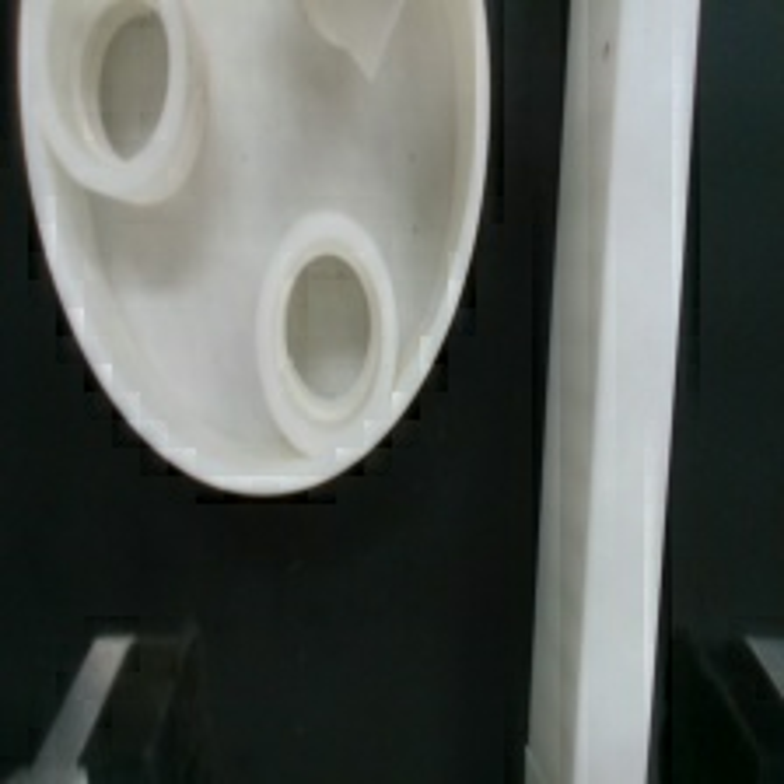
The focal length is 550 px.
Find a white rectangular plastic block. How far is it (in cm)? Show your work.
Location: (631, 78)
Edge pixels: (552, 388), (671, 395)
Apparent size = √((671 - 552)² + (395 - 388)²) = 119 px
Physical size ≈ 3.1 cm
Depth = focal length × physical size / apparent size = 550 × 3.1 / 119 = 14.3 cm
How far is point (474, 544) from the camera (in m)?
0.166
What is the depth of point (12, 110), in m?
0.142
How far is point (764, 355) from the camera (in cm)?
17.4
